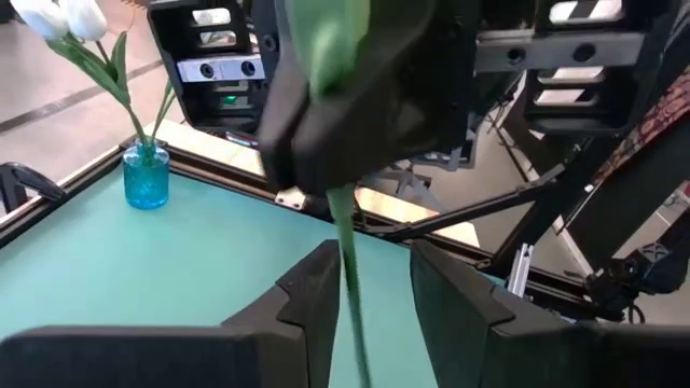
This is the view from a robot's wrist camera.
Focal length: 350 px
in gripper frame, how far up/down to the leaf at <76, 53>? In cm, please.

7.3 centimeters up

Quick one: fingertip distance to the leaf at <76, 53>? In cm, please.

about 42.2 centimeters

